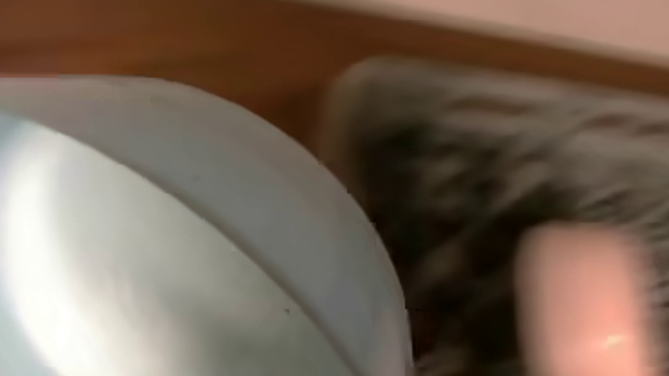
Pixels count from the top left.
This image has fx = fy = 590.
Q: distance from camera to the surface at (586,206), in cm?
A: About 41.3 cm from the camera.
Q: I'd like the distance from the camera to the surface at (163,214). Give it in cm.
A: That's 13.1 cm.
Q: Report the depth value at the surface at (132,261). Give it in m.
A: The surface at (132,261) sits about 0.136 m away.
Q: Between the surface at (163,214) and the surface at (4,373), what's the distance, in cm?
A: 5.0 cm
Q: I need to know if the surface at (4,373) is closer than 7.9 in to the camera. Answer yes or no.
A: Yes.
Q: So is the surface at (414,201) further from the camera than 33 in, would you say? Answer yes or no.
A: No.
